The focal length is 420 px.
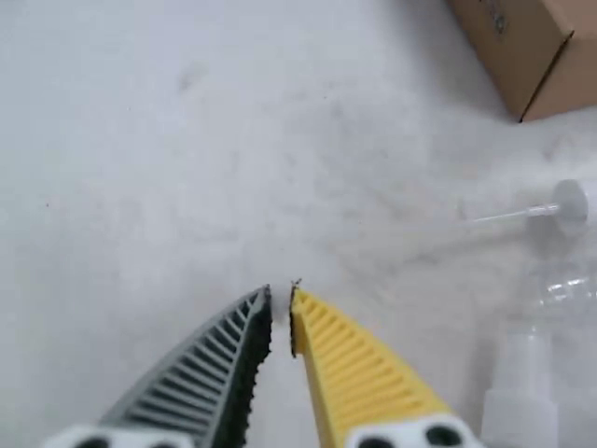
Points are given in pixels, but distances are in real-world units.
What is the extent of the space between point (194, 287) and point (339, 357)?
9.4 cm

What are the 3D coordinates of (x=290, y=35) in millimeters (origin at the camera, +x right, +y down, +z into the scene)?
(-5, -111, 248)

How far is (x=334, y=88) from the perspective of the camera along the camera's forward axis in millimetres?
226

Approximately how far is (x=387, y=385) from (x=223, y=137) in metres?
0.158

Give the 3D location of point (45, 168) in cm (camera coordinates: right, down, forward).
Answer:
(-12.9, -2.8, 21.5)

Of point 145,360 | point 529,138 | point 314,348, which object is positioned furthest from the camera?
point 529,138

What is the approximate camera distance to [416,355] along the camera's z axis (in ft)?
0.528

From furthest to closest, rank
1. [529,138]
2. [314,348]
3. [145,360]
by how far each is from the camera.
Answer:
[529,138] > [145,360] > [314,348]

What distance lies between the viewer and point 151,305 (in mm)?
177

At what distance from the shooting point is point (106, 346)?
17.1cm

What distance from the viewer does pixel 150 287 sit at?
18.1cm

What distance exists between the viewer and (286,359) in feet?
0.536

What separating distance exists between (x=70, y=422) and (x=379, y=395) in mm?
130

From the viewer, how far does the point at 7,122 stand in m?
0.231

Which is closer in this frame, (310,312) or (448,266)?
(310,312)

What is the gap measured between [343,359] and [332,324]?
1.6 centimetres

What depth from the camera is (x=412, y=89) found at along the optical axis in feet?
0.729

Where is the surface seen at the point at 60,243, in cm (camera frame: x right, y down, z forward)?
(-11.0, 0.9, 19.4)

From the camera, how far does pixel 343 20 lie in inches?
9.89

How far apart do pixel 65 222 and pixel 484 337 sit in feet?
0.623

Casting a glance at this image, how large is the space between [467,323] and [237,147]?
0.133 meters

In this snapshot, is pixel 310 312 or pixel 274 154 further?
pixel 274 154
